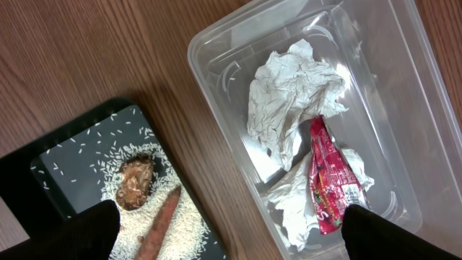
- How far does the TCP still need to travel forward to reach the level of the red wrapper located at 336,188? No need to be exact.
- 0.14 m.
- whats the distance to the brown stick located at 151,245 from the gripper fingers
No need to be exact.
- 0.24 m.
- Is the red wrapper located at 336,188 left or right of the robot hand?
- Right.
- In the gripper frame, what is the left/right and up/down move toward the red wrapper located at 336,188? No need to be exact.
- 0.12 m to the right and 0.11 m down.
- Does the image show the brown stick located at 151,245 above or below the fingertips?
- Below.
